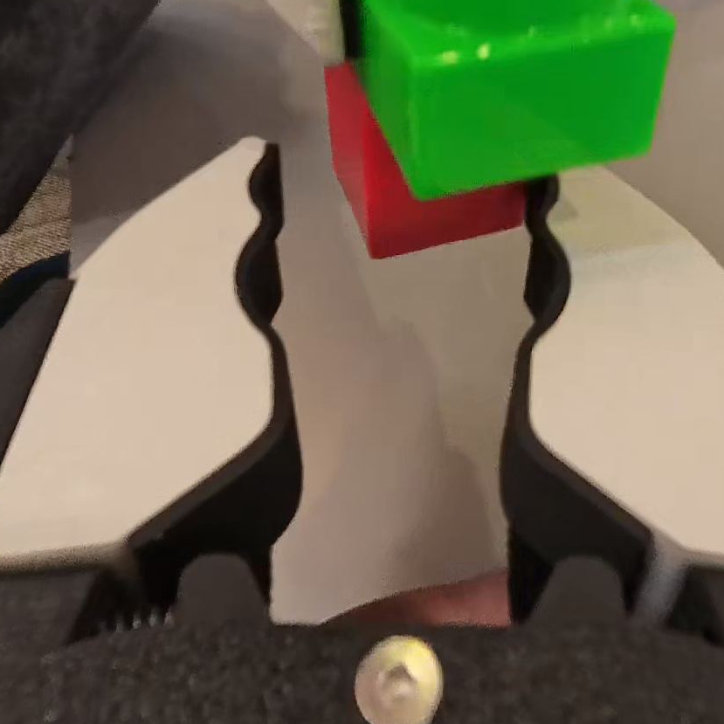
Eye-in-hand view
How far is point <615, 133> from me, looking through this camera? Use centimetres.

Approximately 7.6 cm

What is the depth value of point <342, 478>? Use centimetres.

Approximately 20.4 cm

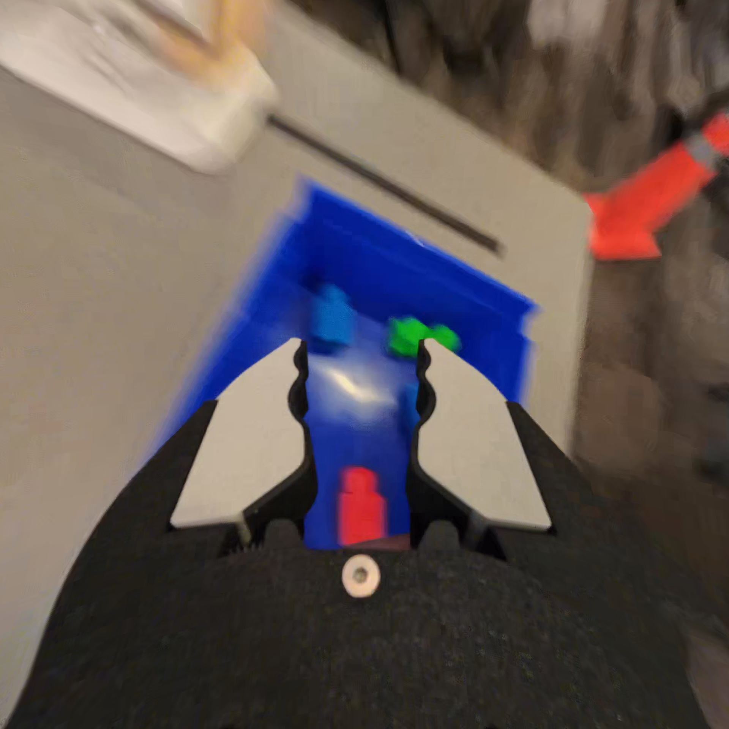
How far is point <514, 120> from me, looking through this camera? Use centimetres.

Approximately 157.6 cm

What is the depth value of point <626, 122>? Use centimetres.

Approximately 184.5 cm

